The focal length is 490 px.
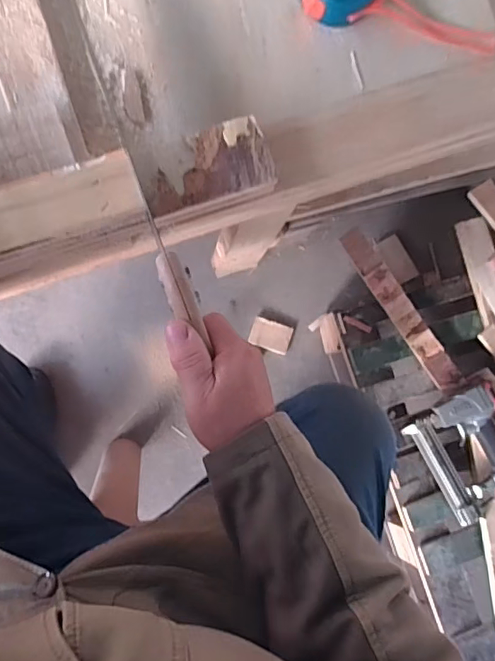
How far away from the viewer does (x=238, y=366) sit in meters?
0.366

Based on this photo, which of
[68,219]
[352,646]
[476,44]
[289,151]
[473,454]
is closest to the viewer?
[352,646]

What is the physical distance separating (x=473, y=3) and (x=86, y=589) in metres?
0.617

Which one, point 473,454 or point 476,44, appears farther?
point 473,454

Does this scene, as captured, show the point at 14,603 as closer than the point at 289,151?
Yes

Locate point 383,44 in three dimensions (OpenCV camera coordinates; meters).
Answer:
(0.122, -0.258, 0.478)

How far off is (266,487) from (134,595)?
13.4 centimetres

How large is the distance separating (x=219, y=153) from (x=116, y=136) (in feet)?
0.313

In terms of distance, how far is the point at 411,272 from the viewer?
3.646 feet

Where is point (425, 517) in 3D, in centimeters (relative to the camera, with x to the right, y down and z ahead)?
(32.0, 34.1, 90.0)

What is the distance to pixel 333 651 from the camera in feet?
1.044

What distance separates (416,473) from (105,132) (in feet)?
2.560

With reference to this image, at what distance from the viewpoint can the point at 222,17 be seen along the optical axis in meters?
0.464

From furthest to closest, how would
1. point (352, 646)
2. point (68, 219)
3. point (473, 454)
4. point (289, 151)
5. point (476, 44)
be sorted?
point (473, 454) → point (476, 44) → point (289, 151) → point (68, 219) → point (352, 646)

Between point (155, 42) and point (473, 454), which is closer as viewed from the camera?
point (155, 42)

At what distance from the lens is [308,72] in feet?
1.547

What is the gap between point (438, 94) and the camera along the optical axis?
1.560 feet

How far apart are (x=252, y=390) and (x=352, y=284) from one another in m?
0.776

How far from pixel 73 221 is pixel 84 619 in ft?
0.879

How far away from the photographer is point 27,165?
38.6cm

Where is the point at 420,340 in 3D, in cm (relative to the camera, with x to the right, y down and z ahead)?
(32.2, 2.2, 95.5)

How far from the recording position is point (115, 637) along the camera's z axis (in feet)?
0.777

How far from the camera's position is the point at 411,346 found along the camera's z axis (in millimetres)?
956
